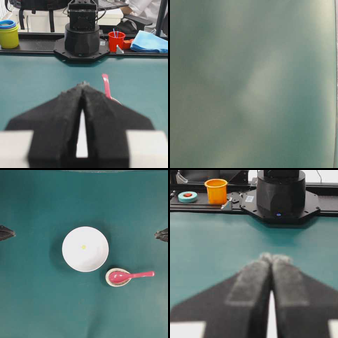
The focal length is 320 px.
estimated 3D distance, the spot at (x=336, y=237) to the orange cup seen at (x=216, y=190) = 0.351 meters
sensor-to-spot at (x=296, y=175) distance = 0.762 meters
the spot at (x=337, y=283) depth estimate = 0.597 meters
